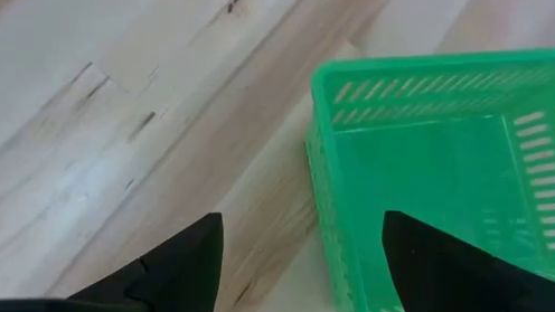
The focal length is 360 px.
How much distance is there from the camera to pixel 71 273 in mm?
159

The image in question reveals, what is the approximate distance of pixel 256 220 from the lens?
0.179m

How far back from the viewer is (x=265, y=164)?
0.606 feet

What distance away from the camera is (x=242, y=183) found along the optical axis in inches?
7.11

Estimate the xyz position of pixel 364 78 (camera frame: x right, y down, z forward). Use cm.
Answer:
(3.5, -3.1, 14.7)

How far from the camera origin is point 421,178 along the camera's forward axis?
0.658 feet

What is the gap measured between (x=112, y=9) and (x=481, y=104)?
0.660 feet

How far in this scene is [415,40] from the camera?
0.721ft

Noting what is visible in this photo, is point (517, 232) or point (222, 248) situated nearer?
point (222, 248)

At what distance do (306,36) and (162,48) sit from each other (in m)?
0.077

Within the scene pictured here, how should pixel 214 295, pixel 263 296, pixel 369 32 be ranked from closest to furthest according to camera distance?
pixel 214 295 → pixel 263 296 → pixel 369 32

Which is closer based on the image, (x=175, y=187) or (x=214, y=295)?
(x=214, y=295)

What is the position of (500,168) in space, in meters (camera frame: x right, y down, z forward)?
(0.131, 0.007, 0.214)

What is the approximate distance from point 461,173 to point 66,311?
213mm

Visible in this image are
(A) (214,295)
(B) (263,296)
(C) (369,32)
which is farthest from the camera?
(C) (369,32)

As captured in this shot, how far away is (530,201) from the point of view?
0.212m

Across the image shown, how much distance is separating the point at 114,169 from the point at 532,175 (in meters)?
0.229

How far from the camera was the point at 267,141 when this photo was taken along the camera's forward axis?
0.613 feet

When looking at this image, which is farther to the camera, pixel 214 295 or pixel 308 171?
pixel 308 171

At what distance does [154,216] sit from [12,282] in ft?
0.217

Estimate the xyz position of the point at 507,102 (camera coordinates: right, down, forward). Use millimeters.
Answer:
(127, -30, 202)

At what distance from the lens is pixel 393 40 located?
216 mm

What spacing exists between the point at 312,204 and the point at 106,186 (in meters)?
0.100
